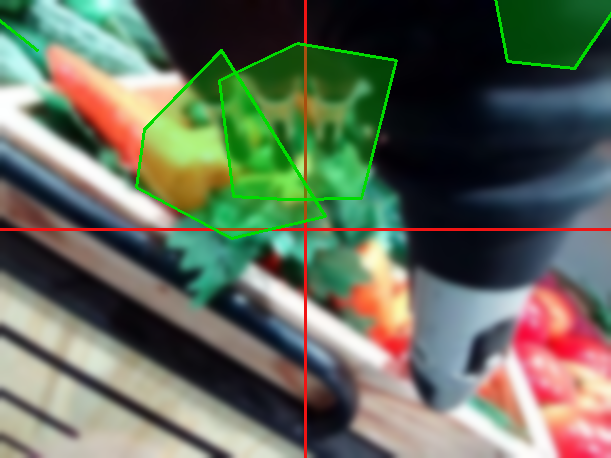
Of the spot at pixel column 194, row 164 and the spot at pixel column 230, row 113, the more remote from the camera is the spot at pixel column 194, row 164.
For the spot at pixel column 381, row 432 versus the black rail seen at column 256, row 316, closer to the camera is the black rail seen at column 256, row 316.
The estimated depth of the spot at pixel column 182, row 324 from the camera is 205 millimeters.
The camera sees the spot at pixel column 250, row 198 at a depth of 175 millimeters.
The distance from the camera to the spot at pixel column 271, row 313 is 173 millimeters.
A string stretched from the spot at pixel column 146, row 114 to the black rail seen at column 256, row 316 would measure 144 millimeters.
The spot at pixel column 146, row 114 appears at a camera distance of 183 millimeters.
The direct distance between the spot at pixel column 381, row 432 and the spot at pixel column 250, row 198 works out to 199 millimeters.
